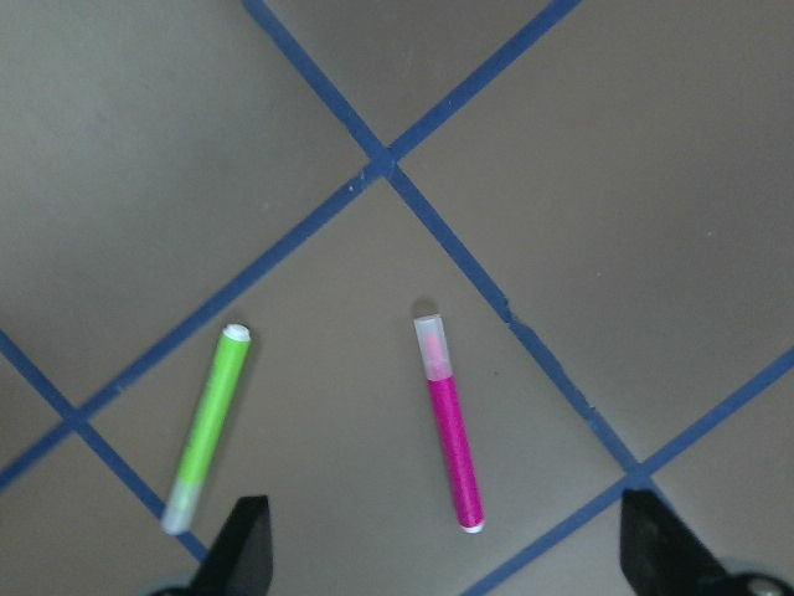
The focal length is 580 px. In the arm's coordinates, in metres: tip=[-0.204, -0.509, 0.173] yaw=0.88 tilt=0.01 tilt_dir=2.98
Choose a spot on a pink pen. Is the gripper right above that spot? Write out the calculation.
Pink pen: at (431, 338)
Where the gripper would land: (422, 370)
Error right in the image ≈ 0.005 m
Error up in the image ≈ 0.019 m
Image right, in the arm's axes = (cos(yaw), sin(yaw)) = (cos(0.88), sin(0.88)) = (0.637, 0.771)
Image up, in the arm's axes = (-sin(yaw), cos(yaw)) = (-0.771, 0.637)
Move = error right × image right + error up × image up = 0.005 × (0.637, 0.771) + 0.019 × (-0.771, 0.637) = (-0.011, 0.016) m
Target = tip + move = (-0.204, -0.509) + (-0.011, 0.016) = (-0.215, -0.493) m
Length of the move = √((-0.011)² + 0.016²) = 0.019 m
Lined up (within 0.02 m)? 0.019 < 0.02, so yes
